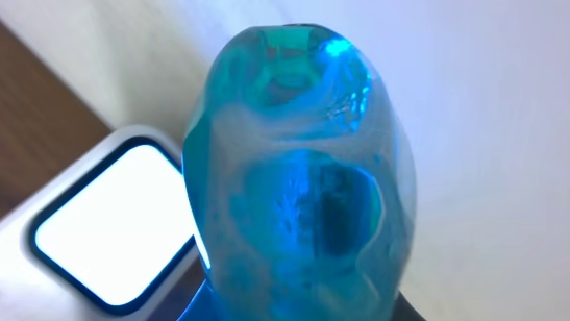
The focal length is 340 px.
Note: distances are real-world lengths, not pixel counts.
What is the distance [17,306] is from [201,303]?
13.0cm

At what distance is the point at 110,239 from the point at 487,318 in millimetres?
246

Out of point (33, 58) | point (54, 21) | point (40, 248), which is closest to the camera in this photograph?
point (40, 248)

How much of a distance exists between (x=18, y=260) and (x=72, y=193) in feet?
0.111

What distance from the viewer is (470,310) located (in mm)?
235

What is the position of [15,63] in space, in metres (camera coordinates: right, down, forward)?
(-0.184, -0.067, 0.227)

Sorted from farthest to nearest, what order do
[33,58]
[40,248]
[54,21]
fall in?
[33,58] → [54,21] → [40,248]

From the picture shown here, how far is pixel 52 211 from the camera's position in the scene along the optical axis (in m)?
0.153

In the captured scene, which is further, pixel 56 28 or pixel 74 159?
pixel 74 159

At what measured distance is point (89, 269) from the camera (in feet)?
0.522

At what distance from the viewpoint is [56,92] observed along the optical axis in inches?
9.50

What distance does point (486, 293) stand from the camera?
22.5 centimetres

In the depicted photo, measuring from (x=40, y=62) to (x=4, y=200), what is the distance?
0.101m

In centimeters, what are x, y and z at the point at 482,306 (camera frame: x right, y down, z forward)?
(13.5, 10.0, 23.0)

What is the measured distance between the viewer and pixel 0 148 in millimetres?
208

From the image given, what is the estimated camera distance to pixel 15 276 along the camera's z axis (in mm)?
145

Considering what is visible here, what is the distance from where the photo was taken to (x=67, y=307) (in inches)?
6.04

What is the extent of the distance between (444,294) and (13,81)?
329 millimetres

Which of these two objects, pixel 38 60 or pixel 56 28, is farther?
pixel 38 60

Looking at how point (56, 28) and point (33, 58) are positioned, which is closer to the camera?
point (56, 28)

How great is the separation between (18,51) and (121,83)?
0.079 m

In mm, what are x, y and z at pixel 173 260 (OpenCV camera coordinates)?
(-60, 54, 184)

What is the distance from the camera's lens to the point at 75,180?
0.530 feet
